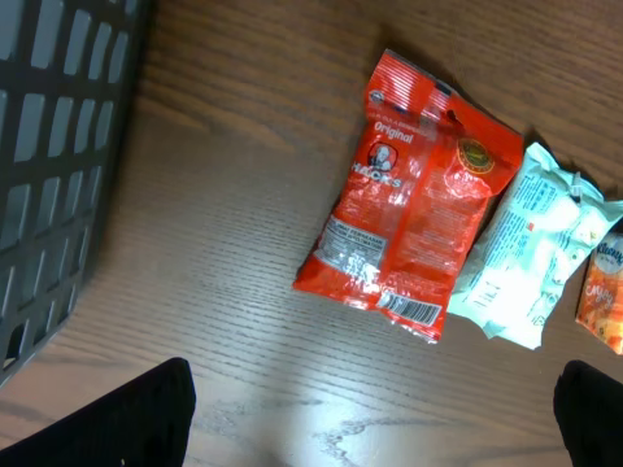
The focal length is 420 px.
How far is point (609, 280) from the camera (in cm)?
28.9
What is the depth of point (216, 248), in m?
0.294
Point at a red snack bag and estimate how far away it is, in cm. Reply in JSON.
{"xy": [439, 155], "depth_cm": 25.8}
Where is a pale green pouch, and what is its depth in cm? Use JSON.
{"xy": [554, 218], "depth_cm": 28.2}
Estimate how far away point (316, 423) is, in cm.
33.1
